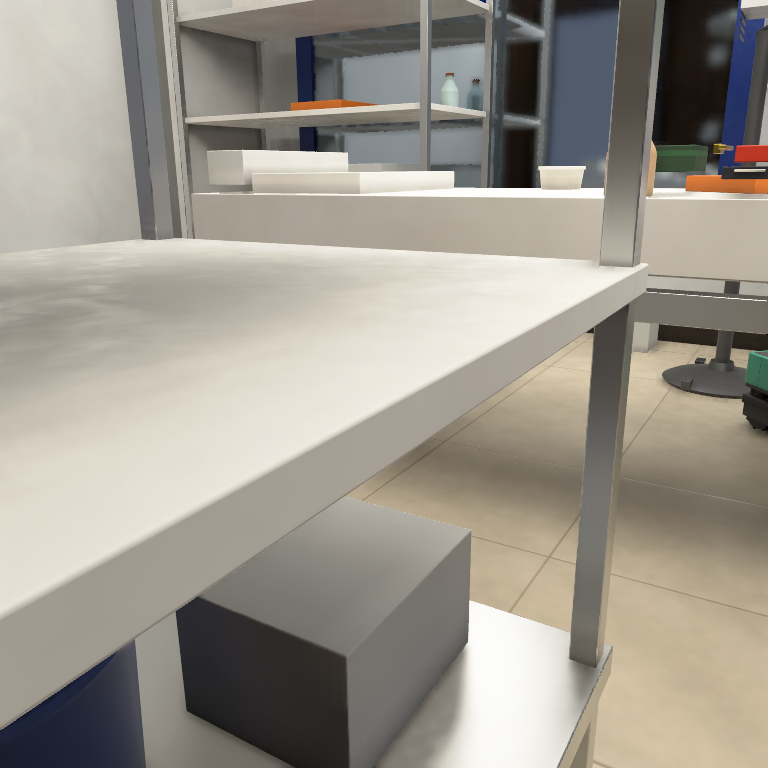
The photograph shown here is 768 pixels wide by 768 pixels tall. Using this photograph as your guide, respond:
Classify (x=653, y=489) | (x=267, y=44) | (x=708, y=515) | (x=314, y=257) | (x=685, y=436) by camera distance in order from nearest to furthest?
(x=314, y=257) < (x=708, y=515) < (x=653, y=489) < (x=685, y=436) < (x=267, y=44)

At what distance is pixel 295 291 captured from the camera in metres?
0.478

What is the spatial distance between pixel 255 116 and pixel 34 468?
137.96 inches

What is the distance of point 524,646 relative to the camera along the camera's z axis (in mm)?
722

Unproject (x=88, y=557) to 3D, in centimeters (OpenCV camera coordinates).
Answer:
(-6.3, 3.7, 14.9)

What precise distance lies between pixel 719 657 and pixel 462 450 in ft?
3.283

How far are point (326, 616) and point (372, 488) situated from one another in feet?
4.286

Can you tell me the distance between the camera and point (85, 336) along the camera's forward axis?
1.156 feet

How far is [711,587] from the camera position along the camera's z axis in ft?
4.616

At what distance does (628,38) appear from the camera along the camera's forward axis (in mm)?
536

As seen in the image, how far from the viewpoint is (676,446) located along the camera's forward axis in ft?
6.959

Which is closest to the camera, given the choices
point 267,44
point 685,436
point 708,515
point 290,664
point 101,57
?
point 290,664

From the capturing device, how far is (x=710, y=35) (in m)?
2.969

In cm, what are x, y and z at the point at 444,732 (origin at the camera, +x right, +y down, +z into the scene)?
(5.3, 30.3, 61.3)

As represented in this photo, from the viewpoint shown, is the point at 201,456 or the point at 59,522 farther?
the point at 201,456

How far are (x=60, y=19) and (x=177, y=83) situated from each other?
0.583 m

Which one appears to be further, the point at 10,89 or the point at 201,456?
the point at 10,89

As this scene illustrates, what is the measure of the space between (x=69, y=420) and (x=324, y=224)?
149.9 centimetres

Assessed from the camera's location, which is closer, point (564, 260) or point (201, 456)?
point (201, 456)

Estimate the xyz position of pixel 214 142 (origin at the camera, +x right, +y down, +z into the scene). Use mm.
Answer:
(-933, -1330, 3881)

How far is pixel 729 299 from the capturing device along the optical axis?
1.257 m

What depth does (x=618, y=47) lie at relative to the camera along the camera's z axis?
541mm

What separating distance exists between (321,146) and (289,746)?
3.912 metres
